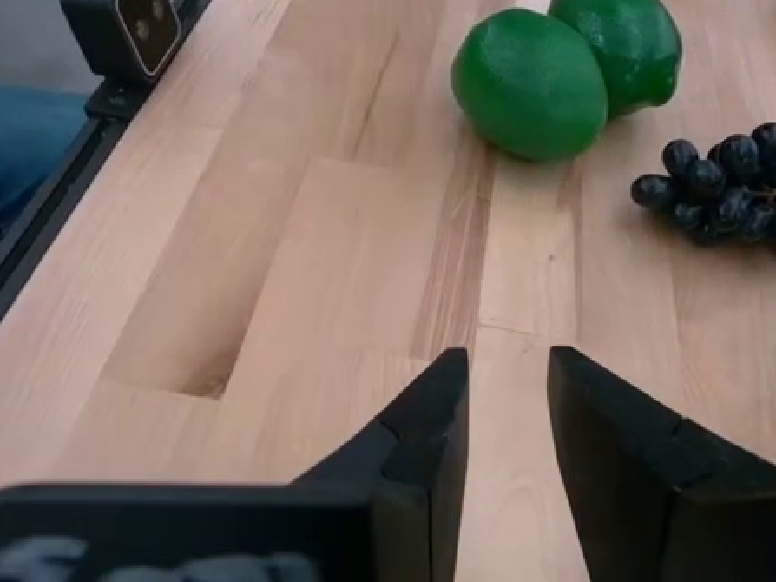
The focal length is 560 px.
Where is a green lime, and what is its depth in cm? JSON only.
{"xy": [528, 84], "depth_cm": 26.0}
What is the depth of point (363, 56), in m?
0.33
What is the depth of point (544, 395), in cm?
23.1
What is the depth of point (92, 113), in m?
0.28
